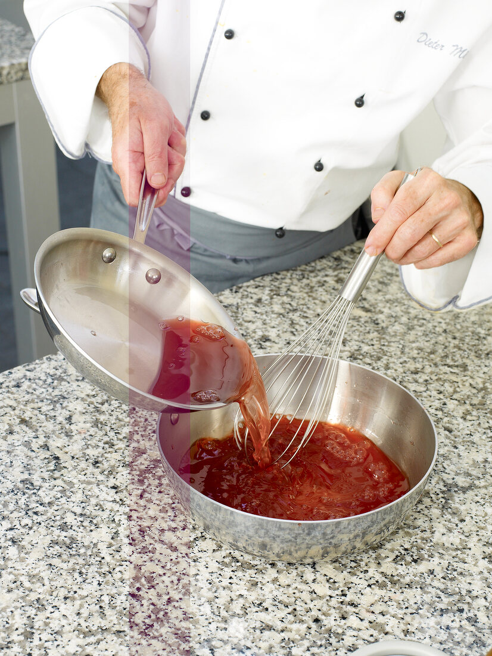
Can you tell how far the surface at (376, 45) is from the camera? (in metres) Roughly 1.000 m from the viewpoint.
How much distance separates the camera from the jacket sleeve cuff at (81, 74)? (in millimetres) Estimated at 988 mm.
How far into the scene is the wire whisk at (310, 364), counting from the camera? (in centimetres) Roughly 88.6 cm.
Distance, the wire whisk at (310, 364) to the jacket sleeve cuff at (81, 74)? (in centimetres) Around 36.9 cm.
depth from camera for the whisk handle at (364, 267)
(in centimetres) 83.3 cm or so.
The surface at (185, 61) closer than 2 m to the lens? Yes
